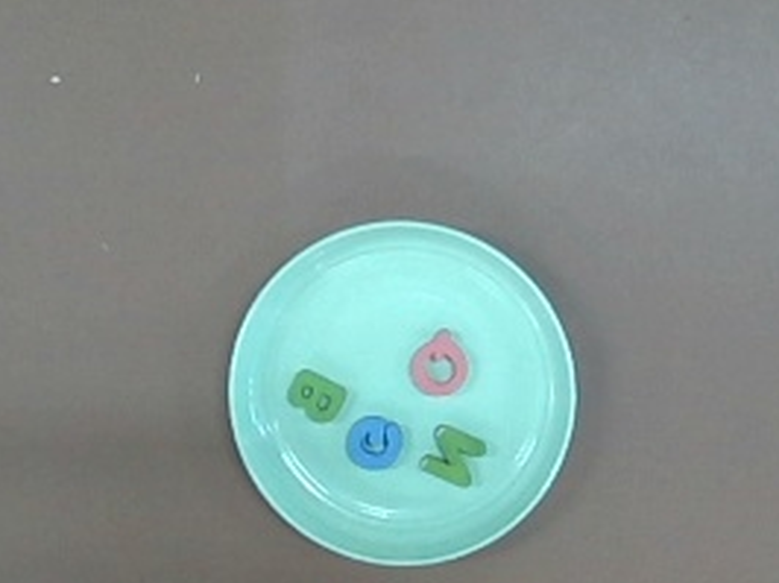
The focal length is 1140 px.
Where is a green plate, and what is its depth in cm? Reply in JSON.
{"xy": [402, 367], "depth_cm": 66.5}
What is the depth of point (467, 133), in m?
0.643
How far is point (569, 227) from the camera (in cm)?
65.1
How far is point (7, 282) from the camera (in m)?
0.666
